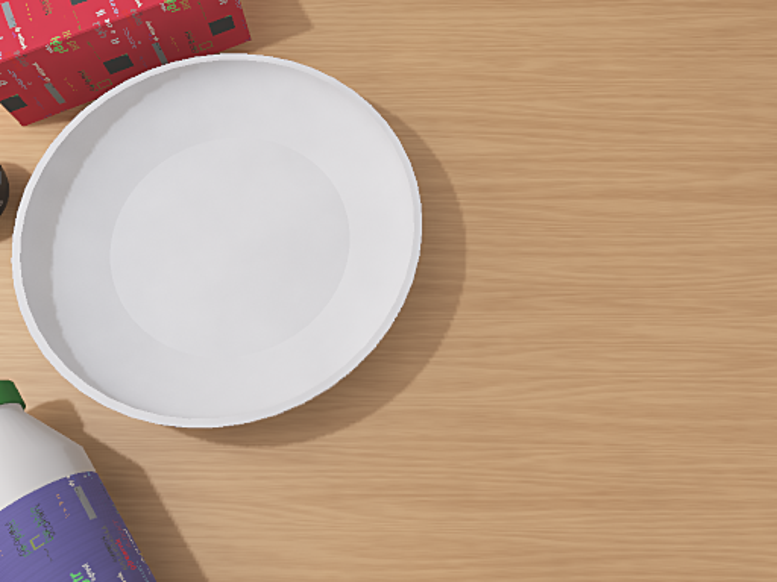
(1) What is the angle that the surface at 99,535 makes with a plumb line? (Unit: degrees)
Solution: 33
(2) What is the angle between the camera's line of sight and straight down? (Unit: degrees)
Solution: 19
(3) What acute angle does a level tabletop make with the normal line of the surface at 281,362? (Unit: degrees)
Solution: 71
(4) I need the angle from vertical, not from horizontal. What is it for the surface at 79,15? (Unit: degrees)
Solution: 90
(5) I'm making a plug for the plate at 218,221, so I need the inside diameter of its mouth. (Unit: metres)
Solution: 0.215
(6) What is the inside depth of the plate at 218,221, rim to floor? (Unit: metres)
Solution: 0.027
